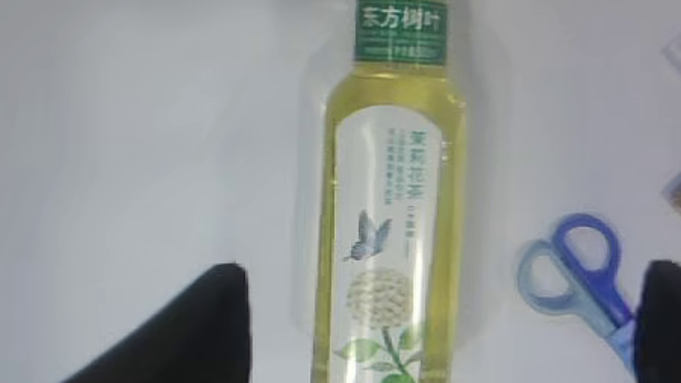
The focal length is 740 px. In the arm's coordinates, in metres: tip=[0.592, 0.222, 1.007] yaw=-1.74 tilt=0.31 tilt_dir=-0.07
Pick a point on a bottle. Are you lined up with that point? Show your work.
Bottle: pixel (389, 176)
Spot straight below the gripper: (452, 168)
Error right in the picture ≈ -0.026 m
Error up in the picture ≈ -0.003 m
Picture right, in the arm's axes = (cos(yaw), sin(yaw)) = (cos(-1.74), sin(-1.74)) = (-0.168, -0.986)
Picture up, in the arm's axes = (-sin(yaw), cos(yaw)) = (0.986, -0.168)
Move = error right × picture right + error up × picture up = -0.026 × (-0.168, -0.986) + (-0.003) × (0.986, -0.168) = (0.001, 0.026) m
New position = tip + move = (0.592, 0.222) + (0.001, 0.026) = (0.593, 0.248) m
Distance to move = √(0.001² + 0.026²) = 0.026 m
Lined up (within 0.02 m)? 0.026 ≥ 0.02, so no
